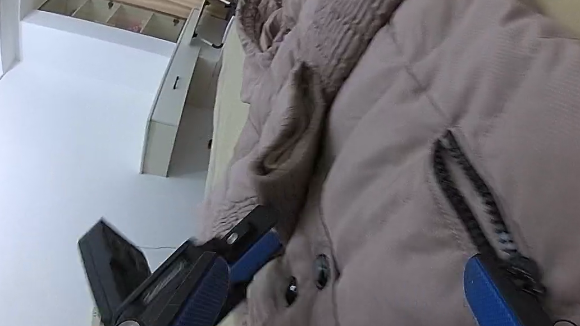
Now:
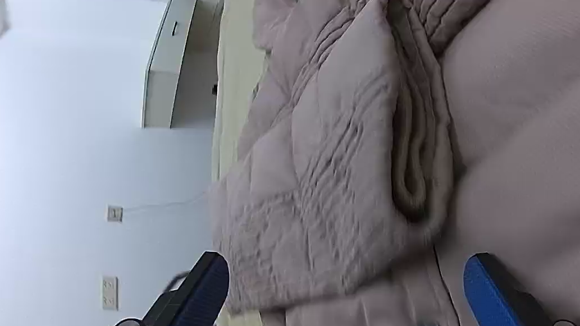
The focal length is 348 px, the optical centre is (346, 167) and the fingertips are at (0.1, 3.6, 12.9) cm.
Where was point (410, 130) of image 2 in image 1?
[298, 136]
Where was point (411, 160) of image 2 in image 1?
[287, 149]
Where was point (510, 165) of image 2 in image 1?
[344, 151]
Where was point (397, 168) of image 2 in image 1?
[275, 153]
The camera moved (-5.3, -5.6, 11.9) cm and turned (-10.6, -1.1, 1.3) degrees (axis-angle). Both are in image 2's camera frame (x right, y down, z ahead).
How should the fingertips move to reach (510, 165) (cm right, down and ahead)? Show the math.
Match in image 1: (344, 151)
Lens distortion: too large to triangulate
Estimated depth ≈ 11.3 cm
Right of the camera ≈ 5.8 cm
Down from the camera ≈ -0.1 cm
From the fingertips = (right, down, depth) - fingertips = (5.8, -0.1, 11.3) - (0.1, 3.6, 12.9) = (5.7, -3.7, -1.6) cm
Between the fingers? no
